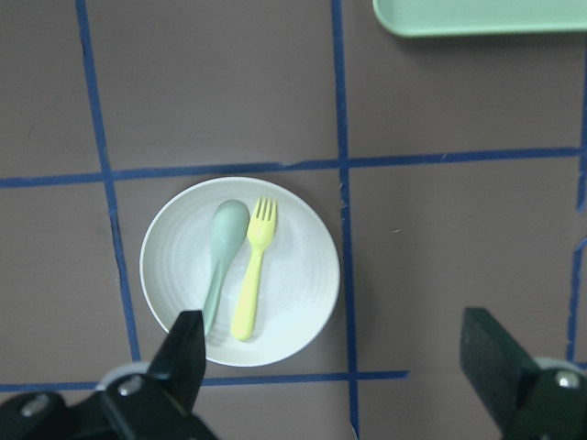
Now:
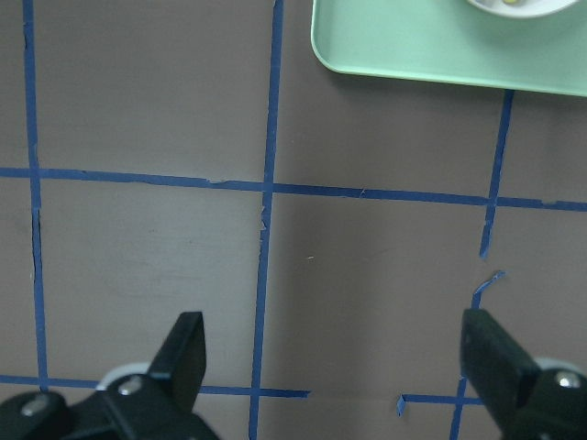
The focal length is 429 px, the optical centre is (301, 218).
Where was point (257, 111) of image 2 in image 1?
[326, 84]
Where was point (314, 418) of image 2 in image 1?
[411, 397]
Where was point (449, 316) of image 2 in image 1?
[547, 278]
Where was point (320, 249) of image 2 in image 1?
[404, 222]
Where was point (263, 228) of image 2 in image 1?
[343, 206]
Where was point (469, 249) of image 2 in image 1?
[562, 205]
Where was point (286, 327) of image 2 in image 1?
[375, 306]
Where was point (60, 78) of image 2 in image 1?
[124, 76]
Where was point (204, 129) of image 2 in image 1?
[273, 110]
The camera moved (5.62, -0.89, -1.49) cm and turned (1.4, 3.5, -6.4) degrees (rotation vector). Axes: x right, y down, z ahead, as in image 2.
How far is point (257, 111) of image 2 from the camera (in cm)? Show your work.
In image 1: (326, 84)
Lens distortion: small
Corrected for the turn = (326, 84) rotated by (-1.4, -3.5, 6.4) degrees = (314, 98)
Shift in x = 314 - 257 = 57 px
Pixels from centre = 314 - 301 = 13 px
Depth = (focal length * move right - pixels from centre * move ahead) / shift = (429 * 5.62 - 13 * (-1.49)) / 57 = (2410.98 - (-19.37)) / 57 = 2430.35 / 57 = 42.6 cm
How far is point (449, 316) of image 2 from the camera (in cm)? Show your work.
In image 1: (547, 278)
Lens distortion: small
Corrected for the turn = (547, 278) rotated by (-1.4, -3.5, 6.4) degrees = (506, 312)
Shift in x = 506 - 449 = 57 px
Pixels from centre = 506 - 301 = 205 px
Depth = (focal length * move right - pixels from centre * move ahead) / shift = (429 * 5.62 - 205 * (-1.49)) / 57 = (2410.98 - (-305.45)) / 57 = 2716.43 / 57 = 47.7 cm
